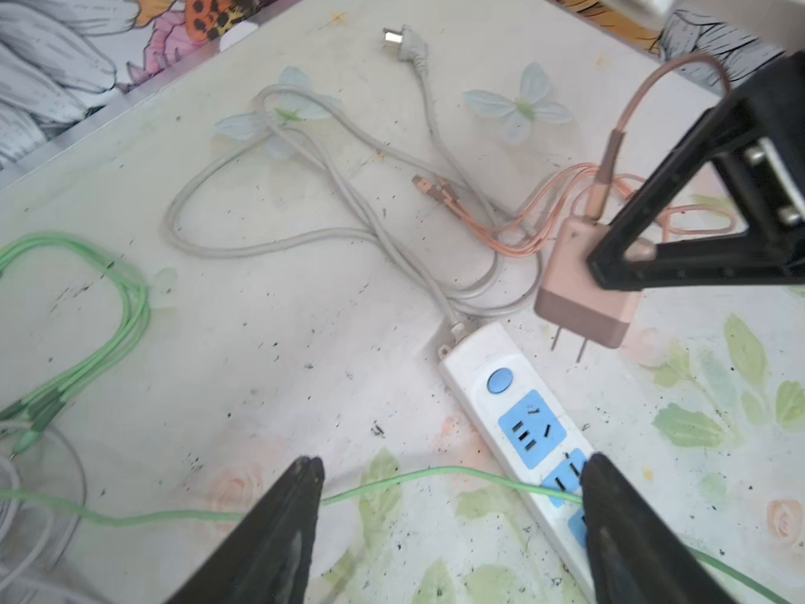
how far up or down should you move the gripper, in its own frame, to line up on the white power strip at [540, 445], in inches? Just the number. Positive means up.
-5.2
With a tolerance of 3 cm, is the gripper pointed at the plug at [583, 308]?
no
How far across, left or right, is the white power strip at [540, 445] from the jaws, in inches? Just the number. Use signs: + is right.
+2.3
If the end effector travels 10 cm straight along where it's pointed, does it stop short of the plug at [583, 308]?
no
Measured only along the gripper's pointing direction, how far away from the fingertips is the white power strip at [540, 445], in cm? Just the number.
11.7
